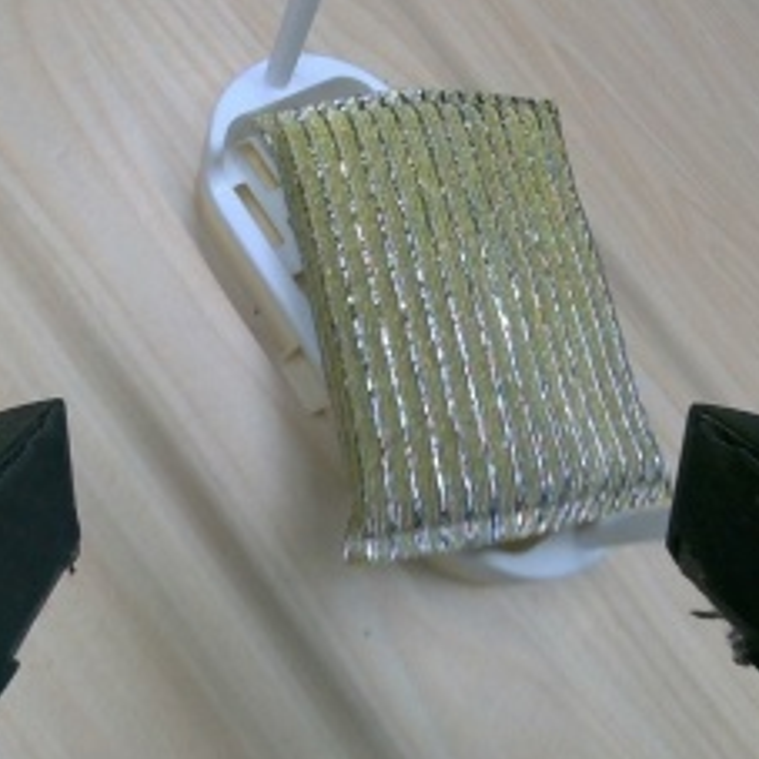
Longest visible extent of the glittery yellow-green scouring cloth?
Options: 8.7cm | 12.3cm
12.3cm

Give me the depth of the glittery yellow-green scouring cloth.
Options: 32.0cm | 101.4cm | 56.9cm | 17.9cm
17.9cm

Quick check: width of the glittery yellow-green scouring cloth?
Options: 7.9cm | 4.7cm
7.9cm

